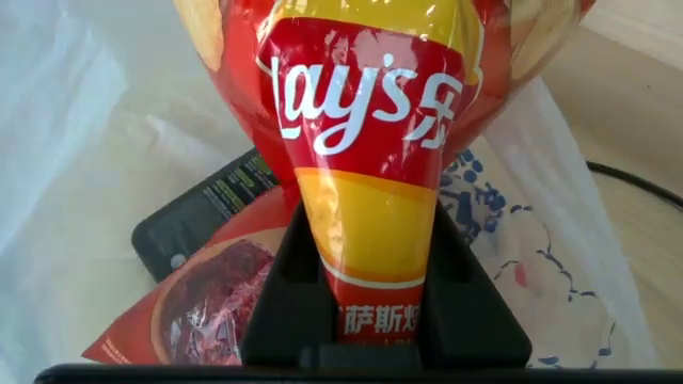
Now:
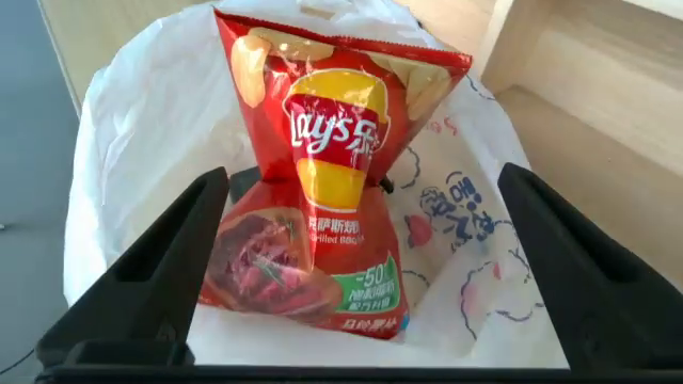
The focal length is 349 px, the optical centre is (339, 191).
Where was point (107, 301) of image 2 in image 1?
on the gripper
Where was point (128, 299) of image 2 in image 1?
on the gripper
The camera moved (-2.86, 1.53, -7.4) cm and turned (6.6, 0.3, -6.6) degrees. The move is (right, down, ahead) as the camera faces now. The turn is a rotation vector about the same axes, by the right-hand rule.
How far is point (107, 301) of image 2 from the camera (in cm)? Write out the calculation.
In image 1: it moves with the camera, so can't triangulate
Estimated depth ≈ 6.9 cm
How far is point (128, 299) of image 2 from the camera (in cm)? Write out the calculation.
In image 1: it moves with the camera, so can't triangulate
Estimated depth ≈ 7.0 cm
